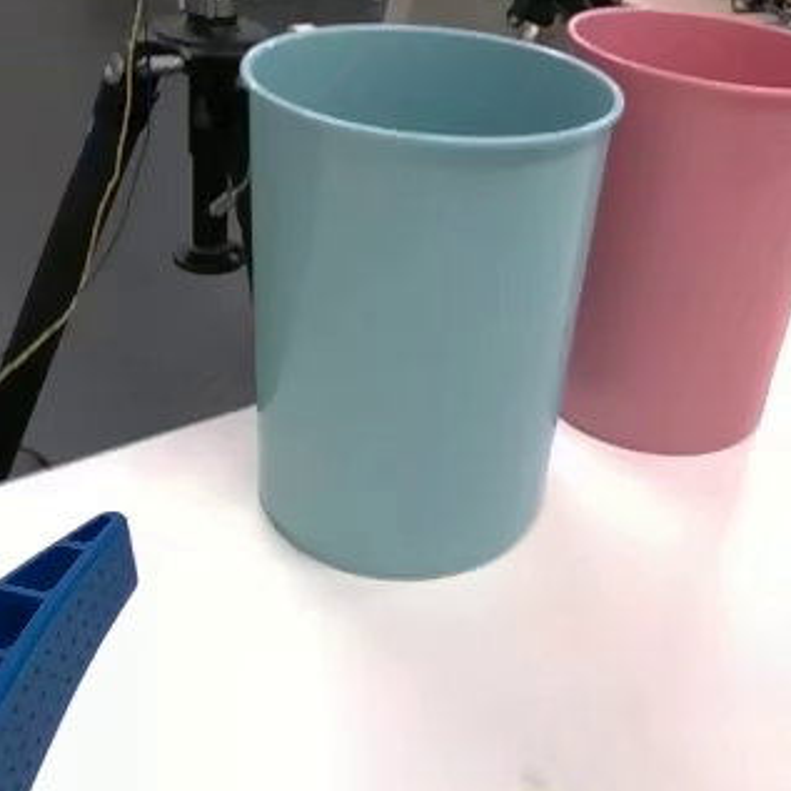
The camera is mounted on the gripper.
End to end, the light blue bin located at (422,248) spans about 0.268 m.
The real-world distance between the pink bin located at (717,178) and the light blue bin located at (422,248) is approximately 0.178 m.
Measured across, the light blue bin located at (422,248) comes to 0.139 m.
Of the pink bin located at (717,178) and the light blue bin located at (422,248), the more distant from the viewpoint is the pink bin.
